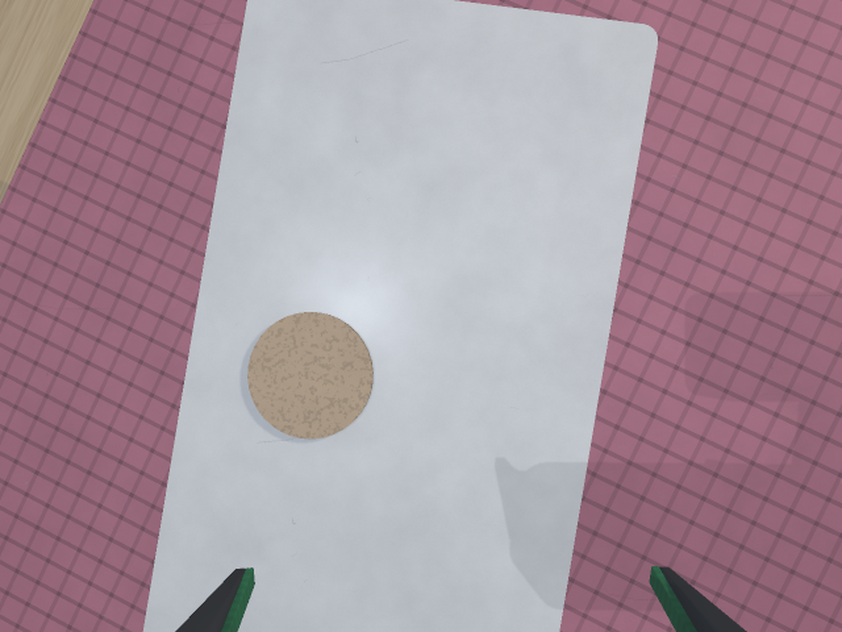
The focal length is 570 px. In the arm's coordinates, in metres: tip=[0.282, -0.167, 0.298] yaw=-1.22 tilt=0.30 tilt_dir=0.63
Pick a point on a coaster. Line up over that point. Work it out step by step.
Coaster: pixel (309, 375)
Where the gripper would land: (458, 411)
Offset right in the picture ≈ -0.102 m
Offset up in the picture ≈ 0.024 m
Picture right, in the arm's axes = (cos(yaw), sin(yaw)) = (cos(-1.22), sin(-1.22)) = (0.344, -0.939)
Picture up, in the arm's axes = (-sin(yaw), cos(yaw)) = (0.939, 0.344)
Move = offset right · picture right + offset up · picture up = -0.102 · (0.344, -0.939) + 0.024 · (0.939, 0.344) = (-0.013, 0.104) m
Target = tip + move = (0.282, -0.167) + (-0.013, 0.104) = (0.269, -0.063) m
Distance to move = √((-0.013)² + 0.104²) = 0.105 m
Already lined up (within 0.02 m)? 0.105 ≥ 0.02, so no
